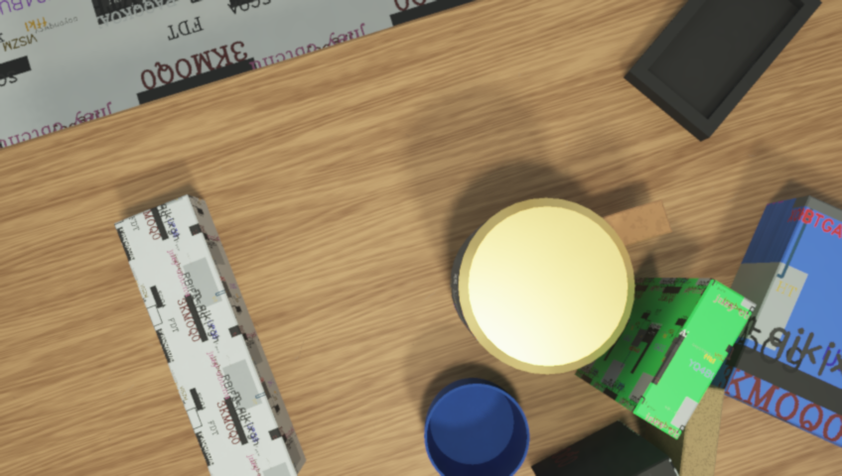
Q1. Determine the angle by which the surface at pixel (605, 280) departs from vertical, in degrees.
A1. ~90°.

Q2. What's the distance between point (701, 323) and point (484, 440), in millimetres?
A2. ~161 millimeters.

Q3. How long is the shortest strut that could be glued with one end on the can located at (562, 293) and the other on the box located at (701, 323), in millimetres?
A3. ~14 millimeters.

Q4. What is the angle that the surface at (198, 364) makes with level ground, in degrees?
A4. ~0°.

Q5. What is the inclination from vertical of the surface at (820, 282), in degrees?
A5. ~90°.

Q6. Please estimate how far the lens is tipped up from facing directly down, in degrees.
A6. ~3°.

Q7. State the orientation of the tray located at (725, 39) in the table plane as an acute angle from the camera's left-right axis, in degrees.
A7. ~50°.

